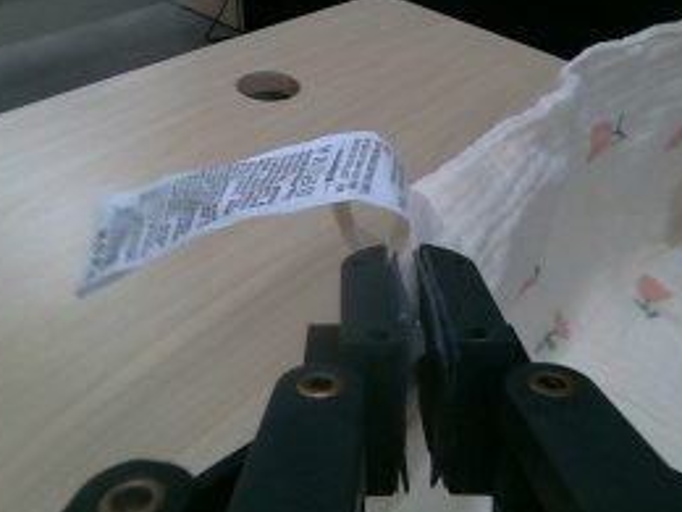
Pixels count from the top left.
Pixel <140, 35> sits 1779 mm from the camera.
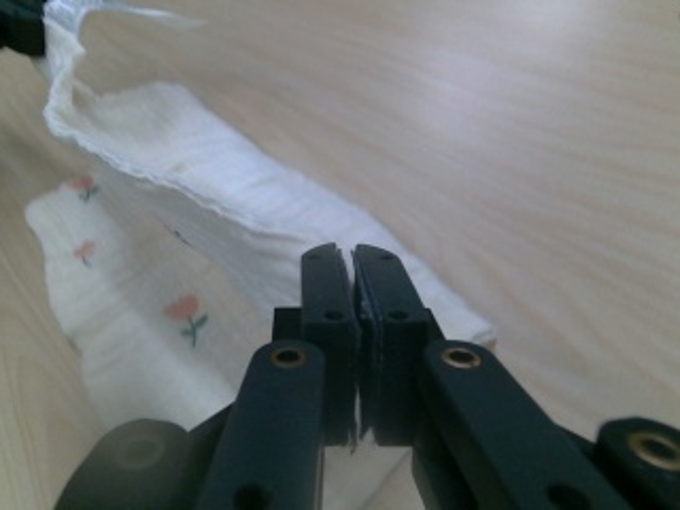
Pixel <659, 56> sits 292 mm from the camera.
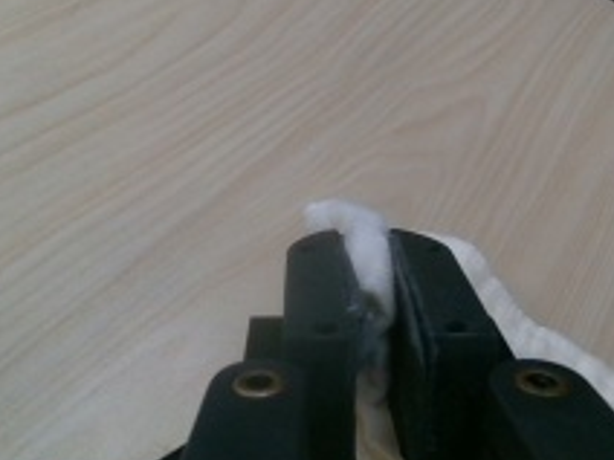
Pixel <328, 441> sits 75 mm from the camera.
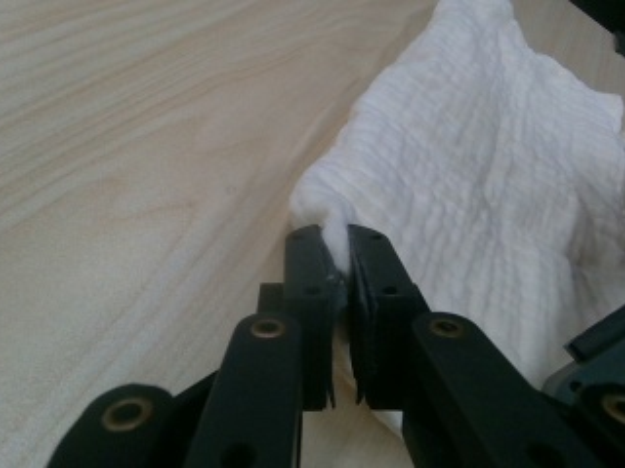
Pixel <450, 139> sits 177 mm from the camera.
